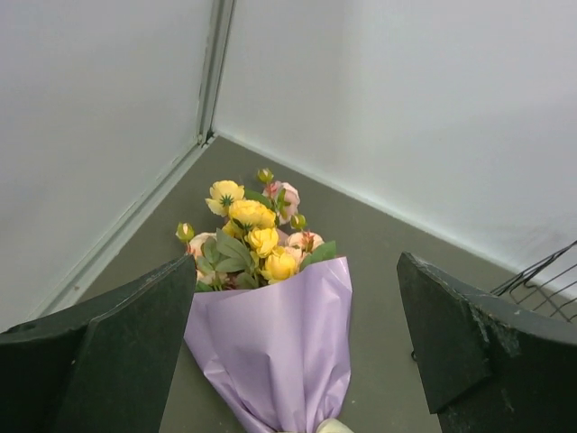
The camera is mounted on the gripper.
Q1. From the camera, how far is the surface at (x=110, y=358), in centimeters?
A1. 8 cm

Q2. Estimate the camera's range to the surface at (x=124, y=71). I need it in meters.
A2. 0.45 m

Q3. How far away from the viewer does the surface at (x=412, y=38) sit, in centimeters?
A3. 58 cm

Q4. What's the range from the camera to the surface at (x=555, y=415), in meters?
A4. 0.06 m

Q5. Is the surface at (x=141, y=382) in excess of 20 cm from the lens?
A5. No

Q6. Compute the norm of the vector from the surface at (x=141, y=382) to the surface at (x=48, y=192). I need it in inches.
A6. 16 in

